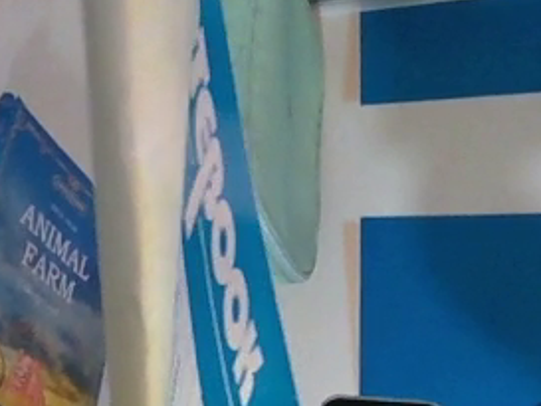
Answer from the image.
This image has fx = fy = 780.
Is the point at (357, 42) in excess of 1000 mm from the lens? no
How far into the scene is the paperback book seen at (4, 333), counting from the camera? ~374 mm
Give me the depth of the point at (434, 165). ~765 mm
